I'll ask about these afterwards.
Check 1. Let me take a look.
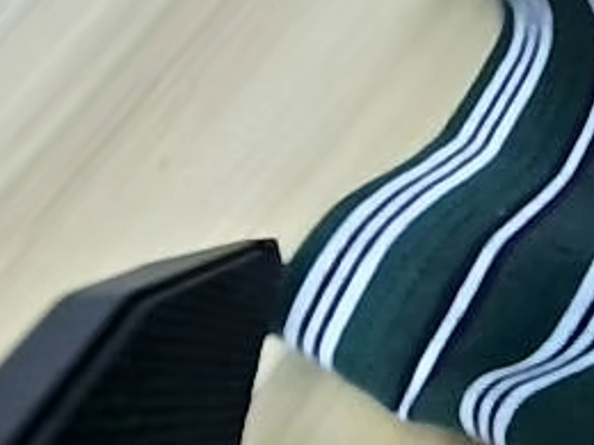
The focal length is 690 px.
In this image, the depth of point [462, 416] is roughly 10.0 centimeters.
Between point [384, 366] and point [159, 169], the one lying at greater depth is point [159, 169].
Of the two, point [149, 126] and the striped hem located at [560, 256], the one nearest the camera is the striped hem located at [560, 256].
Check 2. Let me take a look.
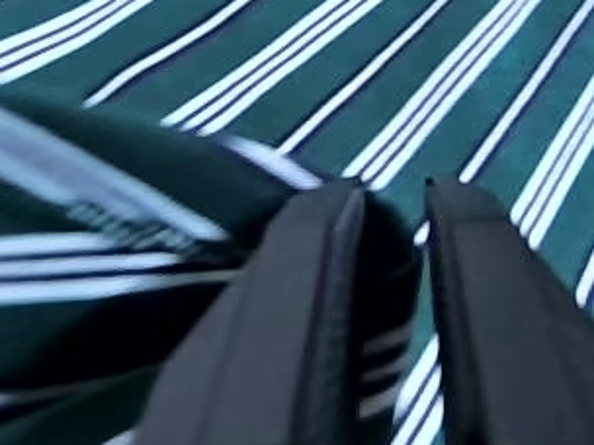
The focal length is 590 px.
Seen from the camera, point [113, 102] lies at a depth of 15.9 centimeters.
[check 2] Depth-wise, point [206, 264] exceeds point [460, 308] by 5.0 centimeters.
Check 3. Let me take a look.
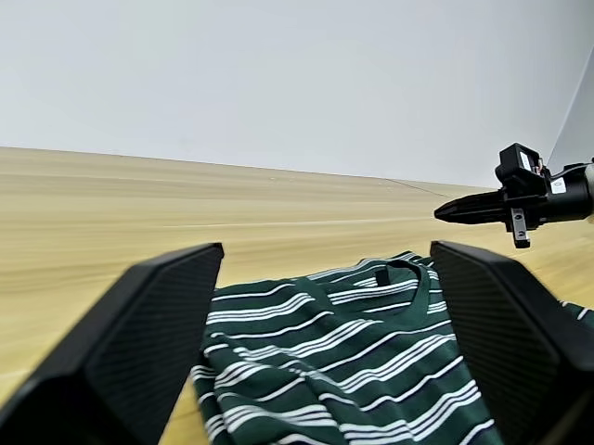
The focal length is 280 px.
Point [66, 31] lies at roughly 43.0 centimeters from the camera.
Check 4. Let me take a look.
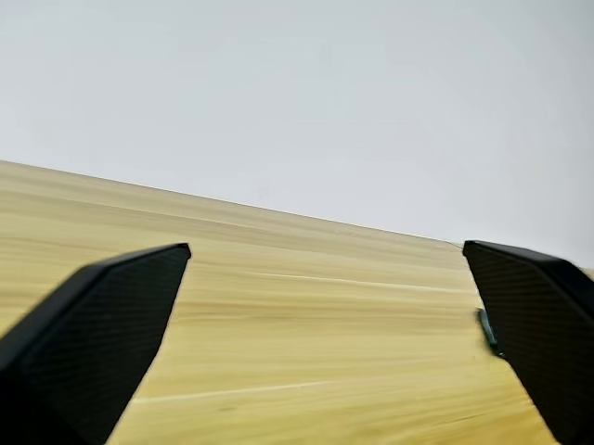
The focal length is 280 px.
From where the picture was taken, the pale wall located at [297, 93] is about 57.8 centimeters away.
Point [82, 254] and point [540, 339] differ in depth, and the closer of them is point [540, 339].
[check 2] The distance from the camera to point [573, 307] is 6.5 centimeters.
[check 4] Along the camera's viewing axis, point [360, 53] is 58.9 centimeters out.
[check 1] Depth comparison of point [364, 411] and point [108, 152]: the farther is point [108, 152].
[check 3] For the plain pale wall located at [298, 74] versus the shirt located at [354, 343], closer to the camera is the shirt.
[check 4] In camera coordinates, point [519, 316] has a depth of 7.1 centimeters.
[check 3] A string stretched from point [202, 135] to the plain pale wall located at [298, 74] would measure 24.7 centimeters.
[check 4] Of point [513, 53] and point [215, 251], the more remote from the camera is point [513, 53].
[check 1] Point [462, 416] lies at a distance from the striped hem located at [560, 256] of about 2.9 centimeters.
